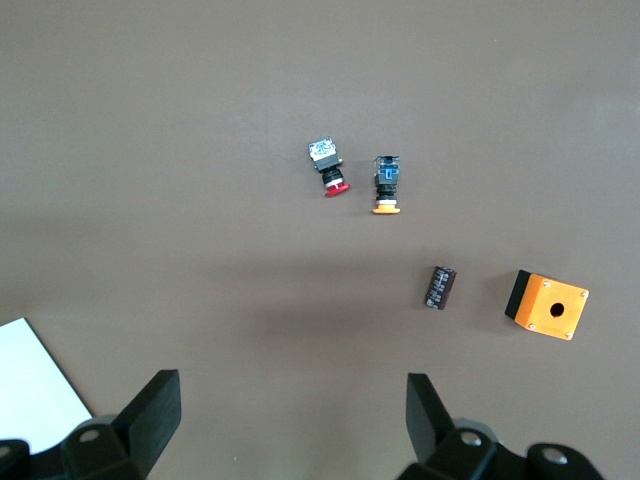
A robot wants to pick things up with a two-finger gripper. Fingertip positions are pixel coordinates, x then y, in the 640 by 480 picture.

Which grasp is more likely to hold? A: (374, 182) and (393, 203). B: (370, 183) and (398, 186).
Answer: B

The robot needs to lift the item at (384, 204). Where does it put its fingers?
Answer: [[367, 184], [400, 184]]

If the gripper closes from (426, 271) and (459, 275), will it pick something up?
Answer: Yes

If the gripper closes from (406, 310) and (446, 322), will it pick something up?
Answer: No

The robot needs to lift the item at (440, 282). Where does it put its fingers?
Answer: [[417, 280], [457, 295]]

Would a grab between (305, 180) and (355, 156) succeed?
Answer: Yes

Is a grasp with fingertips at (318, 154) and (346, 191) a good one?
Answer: No

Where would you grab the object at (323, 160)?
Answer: [[311, 175], [347, 158]]

